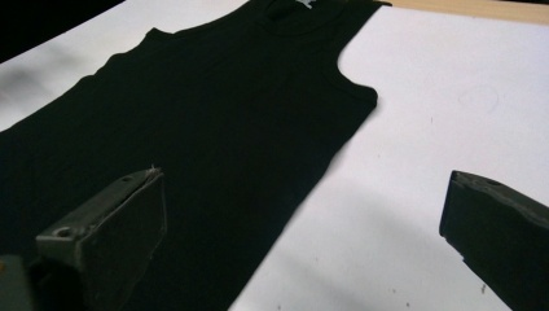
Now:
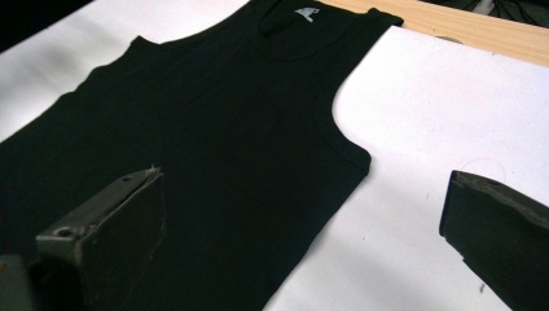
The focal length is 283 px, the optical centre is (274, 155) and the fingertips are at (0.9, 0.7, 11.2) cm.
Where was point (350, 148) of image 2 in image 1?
[357, 89]
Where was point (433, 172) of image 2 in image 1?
[434, 102]
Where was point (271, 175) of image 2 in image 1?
[286, 115]
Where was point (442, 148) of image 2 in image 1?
[440, 84]
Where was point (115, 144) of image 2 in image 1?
[137, 108]
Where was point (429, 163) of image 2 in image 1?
[430, 96]
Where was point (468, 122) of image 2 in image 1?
[459, 65]
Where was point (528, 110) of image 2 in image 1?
[511, 52]
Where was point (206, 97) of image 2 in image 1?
[220, 66]
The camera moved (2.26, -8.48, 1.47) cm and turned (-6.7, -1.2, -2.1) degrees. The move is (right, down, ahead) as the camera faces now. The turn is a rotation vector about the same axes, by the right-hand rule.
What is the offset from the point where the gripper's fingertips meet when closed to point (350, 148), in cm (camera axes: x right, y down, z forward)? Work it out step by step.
Match in image 1: (357, 89)
Lens distortion: small
Corrected for the turn = (357, 89) rotated by (6.7, 1.2, 2.1) degrees = (370, 56)
Disparity in y = 56 - 148 = -92 px
Pixels from centre = 56 - 155 = -99 px
Depth = (focal length * move down - pixels from centre * move ahead) / disparity = (283 * (-8.48) - (-99) * 1.47) / (-92) = (-2399.84 - (-145.53)) / (-92) = -2254.31 / (-92) = 24.5 cm
Right of the camera = (x - centre x) * depth / focal length = (350 - 274) * 24.5 / 283 = 6.6 cm
Down from the camera = (y - centre y) * depth / focal length = (148 - 155) * 24.5 / 283 = -0.6 cm
Offset = (right, down, depth) - fingertips = (6.6, -0.6, 24.5) - (0.9, 0.7, 11.2) = (5.7, -1.3, 13.3) cm
If I closed now, would that point be between the fingertips? no
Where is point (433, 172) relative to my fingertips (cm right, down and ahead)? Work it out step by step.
Match in image 1: (434, 102)
Lens distortion: small
Corrected for the turn = (434, 102) rotated by (6.7, 1.2, 2.1) degrees = (449, 72)
Disparity in y = 72 - 172 = -100 px
Pixels from centre = 72 - 155 = -83 px
Depth = (focal length * move down - pixels from centre * move ahead) / disparity = (283 * (-8.48) - (-83) * 1.47) / (-100) = (-2399.84 - (-122.01)) / (-100) = -2277.83 / (-100) = 22.8 cm
Right of the camera = (x - centre x) * depth / focal length = (433 - 274) * 22.8 / 283 = 12.8 cm
Down from the camera = (y - centre y) * depth / focal length = (172 - 155) * 22.8 / 283 = 1.4 cm
Offset = (right, down, depth) - fingertips = (12.8, 1.4, 22.8) - (0.9, 0.7, 11.2) = (11.9, 0.7, 11.6) cm
If I closed now, would that point be between the fingertips? no
